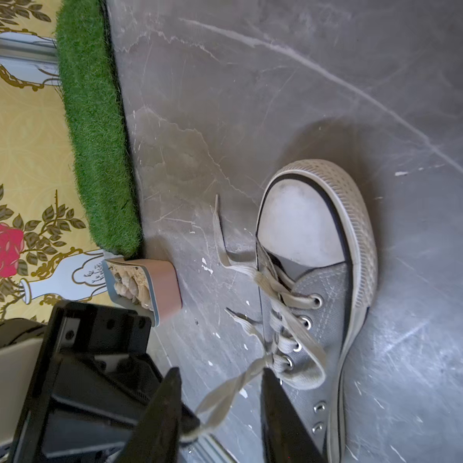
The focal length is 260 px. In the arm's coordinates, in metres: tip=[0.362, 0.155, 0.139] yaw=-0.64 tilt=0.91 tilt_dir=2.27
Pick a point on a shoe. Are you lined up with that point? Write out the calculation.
Shoe: at (324, 288)
Spot straight below the gripper: (350, 292)
Offset right in the picture ~ -0.012 m
Offset up in the picture ~ 0.001 m
Picture right, in the arm's axes = (cos(yaw), sin(yaw)) = (cos(-0.64), sin(-0.64)) = (0.802, -0.597)
Picture up, in the arm's axes = (-sin(yaw), cos(yaw)) = (0.597, 0.802)
Move = offset right * picture right + offset up * picture up = -0.012 * (0.802, -0.597) + 0.001 * (0.597, 0.802) = (-0.009, 0.008) m
New position = tip + move = (0.362, 0.155) + (-0.009, 0.008) = (0.353, 0.163) m
Length of the move = sqrt((-0.009)**2 + 0.008**2) = 0.012 m
Lined up (within 0.02 m)? 0.012 < 0.02, so yes
